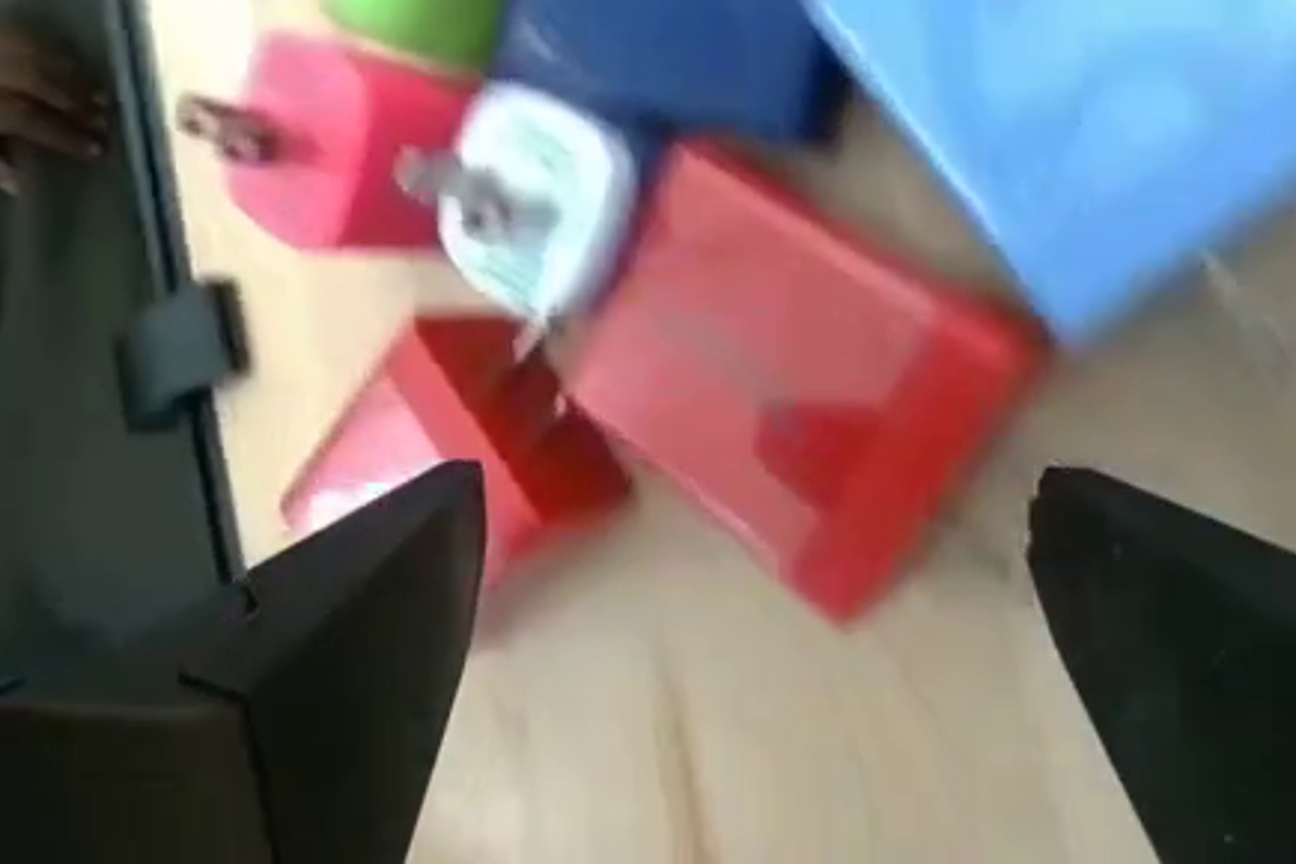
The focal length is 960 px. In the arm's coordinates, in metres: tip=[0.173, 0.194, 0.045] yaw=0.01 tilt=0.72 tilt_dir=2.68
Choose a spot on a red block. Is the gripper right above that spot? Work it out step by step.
Red block: at (788, 421)
Going straight down, the gripper lands at: (841, 462)
Error right in the picture ≈ -0.008 m
Error up in the picture ≈ 0.005 m
Picture right, in the arm's axes = (cos(yaw), sin(yaw)) = (cos(0.01), sin(0.01)) = (1.000, 0.010)
Picture up, in the arm's axes = (-sin(yaw), cos(yaw)) = (-0.010, 1.000)
Move = error right * picture right + error up * picture up = -0.008 * (1.000, 0.010) + 0.005 * (-0.010, 1.000) = (-0.008, 0.005) m
Goal = tip + move = (0.173, 0.194) + (-0.008, 0.005) = (0.165, 0.199) m
Length of the move = sqrt((-0.008)^2 + 0.005^2) = 0.009 m
Lined up (within 0.02 m)? 0.009 < 0.02, so yes
